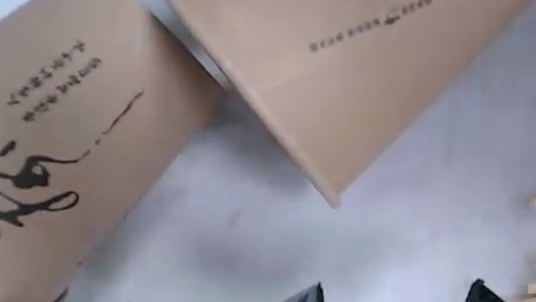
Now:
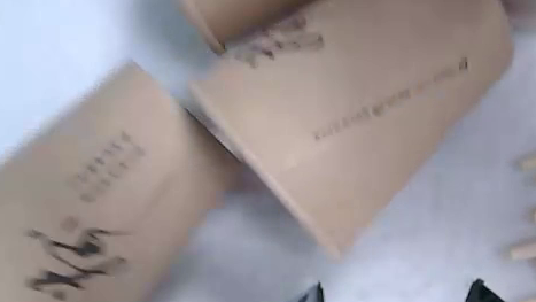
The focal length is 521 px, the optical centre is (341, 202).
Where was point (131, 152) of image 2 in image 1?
[84, 63]
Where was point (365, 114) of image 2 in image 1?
[375, 22]
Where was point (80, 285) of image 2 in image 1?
[20, 222]
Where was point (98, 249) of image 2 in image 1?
[41, 180]
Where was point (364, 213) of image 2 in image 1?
[368, 148]
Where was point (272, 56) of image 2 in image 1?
out of view
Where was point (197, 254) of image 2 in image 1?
[172, 195]
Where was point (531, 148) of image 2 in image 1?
out of view
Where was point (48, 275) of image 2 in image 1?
out of view
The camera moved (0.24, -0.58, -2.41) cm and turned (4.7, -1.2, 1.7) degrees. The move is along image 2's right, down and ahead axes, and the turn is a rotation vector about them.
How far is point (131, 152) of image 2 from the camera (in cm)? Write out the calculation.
Match in image 1: (84, 63)
Lens distortion: small
With the camera's turn undone = (84, 63) rotated by (-4.7, 1.2, -1.7) degrees = (99, 116)
Shift in y = 116 - 152 = -36 px
Pixels from centre = 116 - 202 = -86 px
Depth = (focal length * move down - pixels from centre * move ahead) / shift = (521 * (-0.58) - (-86) * (-2.41)) / (-36) = (-302.18 - 207.26) / (-36) = -509.44 / (-36) = 14.2 cm
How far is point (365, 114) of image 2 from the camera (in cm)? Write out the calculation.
Match in image 1: (375, 22)
Lens distortion: small
With the camera's turn undone = (375, 22) rotated by (-4.7, 1.2, -1.7) degrees = (380, 67)
Shift in y = 67 - 114 = -47 px
Pixels from centre = 67 - 202 = -135 px
Depth = (focal length * move down - pixels from centre * move ahead) / shift = (521 * (-0.58) - (-135) * (-2.41)) / (-47) = (-302.18 - 325.35) / (-47) = -627.53 / (-47) = 13.4 cm
